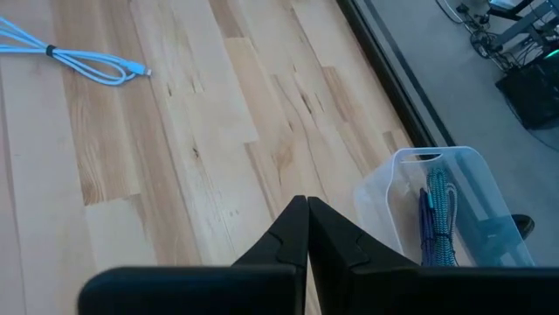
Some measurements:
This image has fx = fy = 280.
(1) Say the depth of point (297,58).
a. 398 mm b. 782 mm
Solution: a
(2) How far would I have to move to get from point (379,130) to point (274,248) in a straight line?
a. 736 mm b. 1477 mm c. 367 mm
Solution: c
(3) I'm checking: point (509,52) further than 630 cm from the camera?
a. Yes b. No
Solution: b
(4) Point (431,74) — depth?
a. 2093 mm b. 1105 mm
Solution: a
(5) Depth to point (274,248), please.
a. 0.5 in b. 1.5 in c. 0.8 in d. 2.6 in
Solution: d
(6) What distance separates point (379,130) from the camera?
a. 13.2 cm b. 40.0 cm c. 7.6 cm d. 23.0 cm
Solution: b
